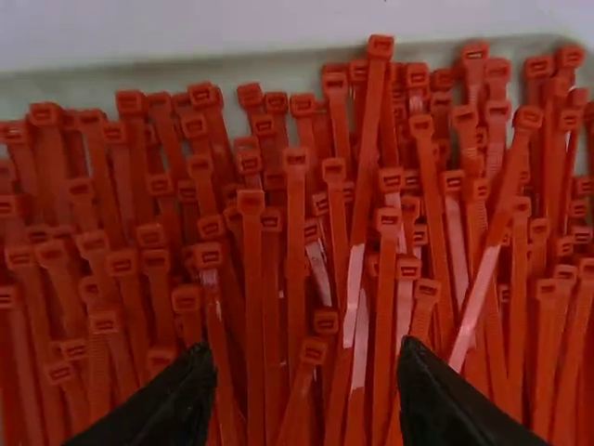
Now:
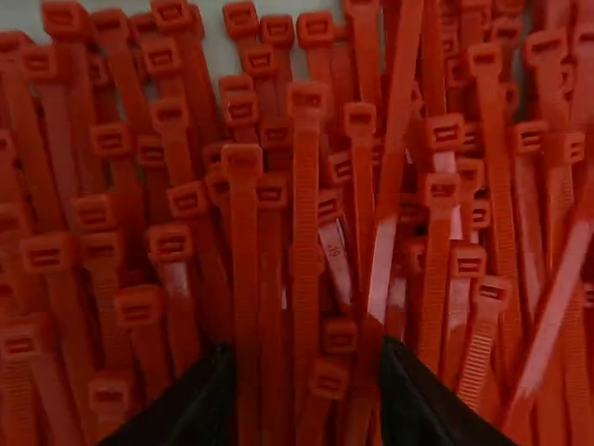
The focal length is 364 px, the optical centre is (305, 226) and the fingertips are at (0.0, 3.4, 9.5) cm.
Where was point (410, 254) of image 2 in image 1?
[369, 263]
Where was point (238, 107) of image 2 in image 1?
[248, 161]
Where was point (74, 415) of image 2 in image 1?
[134, 375]
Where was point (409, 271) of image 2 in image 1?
[368, 275]
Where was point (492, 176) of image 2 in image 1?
[428, 208]
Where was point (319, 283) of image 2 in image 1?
[305, 283]
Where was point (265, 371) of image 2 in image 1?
[268, 345]
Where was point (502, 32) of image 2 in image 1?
[439, 102]
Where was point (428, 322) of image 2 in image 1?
[381, 312]
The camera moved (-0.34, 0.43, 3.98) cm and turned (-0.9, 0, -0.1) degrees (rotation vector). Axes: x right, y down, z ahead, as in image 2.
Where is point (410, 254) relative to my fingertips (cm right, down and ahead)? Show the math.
Same point in image 1: (369, 263)
Lens distortion: small
Corrected for the turn = (369, 263) rotated by (0.9, 0, 0.1) degrees = (369, 257)
Shift in x = 369 - 410 = -41 px
Pixels from centre = 369 - 305 = 64 px
Depth = (focal length · move right - pixels from centre · move ahead) / shift = (364 · (-0.34) - 64 · 3.98) / (-41) = (-123.76 - 254.72) / (-41) = -378.48 / (-41) = 9.2 cm
Right of the camera = (x - centre x) · depth / focal length = (410 - 305) · 9.2 / 364 = 2.7 cm
Down from the camera = (y - centre y) · depth / focal length = (254 - 226) · 9.2 / 364 = 0.7 cm
Offset = (right, down, depth) - fingertips = (2.7, 0.7, 9.2) - (0.0, 3.4, 9.5) = (2.7, -2.7, -0.3) cm
Between the fingers? no
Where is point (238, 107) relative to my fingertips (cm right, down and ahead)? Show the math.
Same point in image 1: (248, 161)
Lens distortion: small
Corrected for the turn = (248, 161) rotated by (0.9, 0, 0.1) degrees = (248, 155)
Shift in y = 155 - 107 = 48 px
Pixels from centre = 155 - 226 = -71 px
Depth = (focal length · move down - pixels from centre · move ahead) / shift = (364 · 0.43 - (-71) · 3.98) / 48 = (156.52 - (-282.58)) / 48 = 439.1 / 48 = 9.1 cm
Right of the camera = (x - centre x) · depth / focal length = (238 - 305) · 9.1 / 364 = -1.7 cm
Down from the camera = (y - centre y) · depth / focal length = (107 - 226) · 9.1 / 364 = -3.0 cm
Offset = (right, down, depth) - fingertips = (-1.7, -3.0, 9.1) - (0.0, 3.4, 9.5) = (-1.7, -6.4, -0.4) cm
Between the fingers? no
